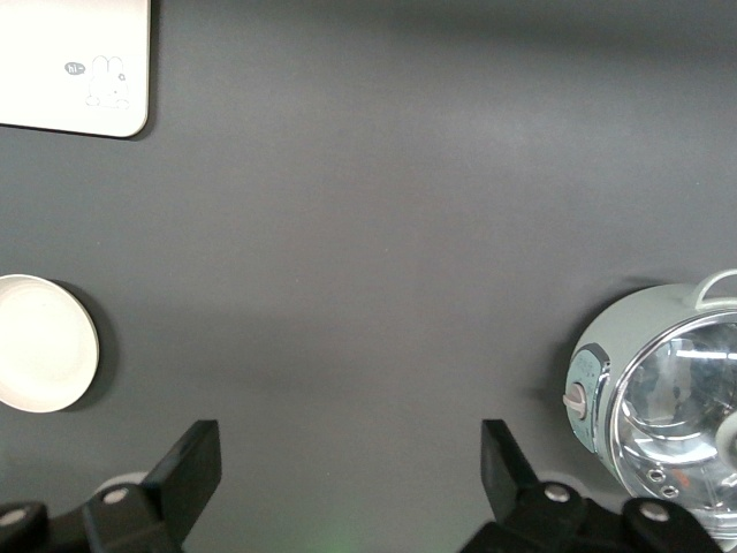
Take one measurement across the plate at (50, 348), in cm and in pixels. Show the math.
True size ≈ 18.8 cm
Opposite edges: (49, 281), (49, 411)
Size in pixels = 411 − 281 = 130 px
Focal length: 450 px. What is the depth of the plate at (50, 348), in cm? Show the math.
Depth = focal length × true size ÷ size in pixels = 450 × 18.8 ÷ 130 = 65.1 cm
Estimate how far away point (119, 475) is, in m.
0.666
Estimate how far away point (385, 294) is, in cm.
58.3
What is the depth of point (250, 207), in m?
0.580
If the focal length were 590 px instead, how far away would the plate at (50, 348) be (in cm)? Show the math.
Depth = focal length × true size ÷ size in pixels = 590 × 18.8 ÷ 130 = 85.3 cm
